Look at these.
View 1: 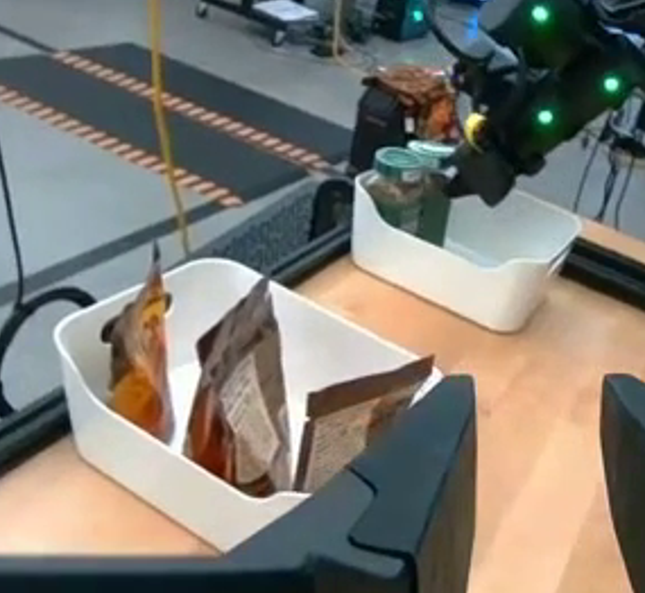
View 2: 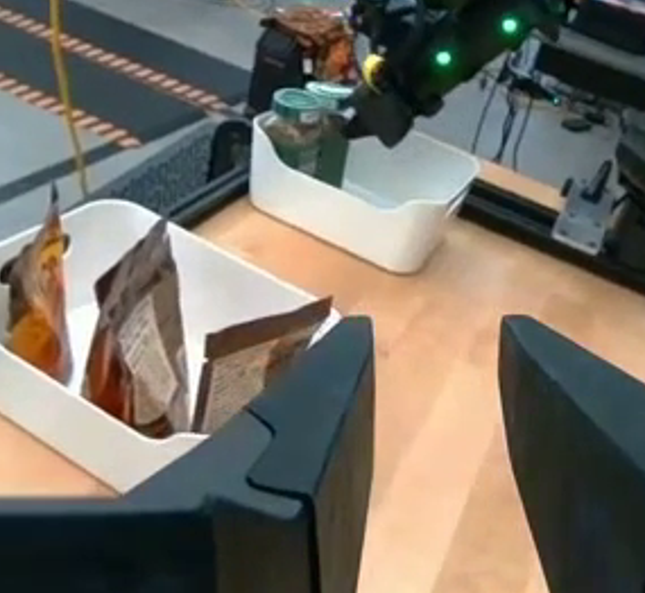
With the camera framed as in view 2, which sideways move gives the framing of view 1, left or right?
Left
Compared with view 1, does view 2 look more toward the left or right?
Right
